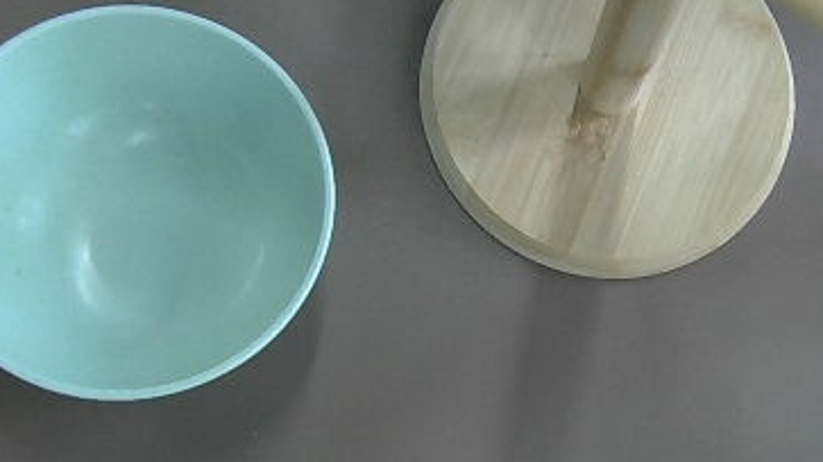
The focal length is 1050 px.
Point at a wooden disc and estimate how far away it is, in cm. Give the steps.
Location: (638, 200)
Endpoints: (439, 15), (772, 186)
Apparent size = √((772 - 439)² + (186 - 15)²) = 374 px
Real size ≈ 14.7 cm
Depth = focal length · real size / apparent size = 1050 · 14.7 / 374 = 41.3 cm
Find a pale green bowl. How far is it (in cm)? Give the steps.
Location: (123, 204)
Endpoints: (36, 29), (210, 377)
Apparent size = √((210 - 36)² + (377 - 29)²) = 389 px
Real size ≈ 13.2 cm
Depth = focal length · real size / apparent size = 1050 · 13.2 / 389 = 35.6 cm
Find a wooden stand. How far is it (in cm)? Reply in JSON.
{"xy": [608, 71], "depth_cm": 37.5}
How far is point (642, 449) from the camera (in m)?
0.404
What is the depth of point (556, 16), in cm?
41.6
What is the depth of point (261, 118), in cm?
36.9
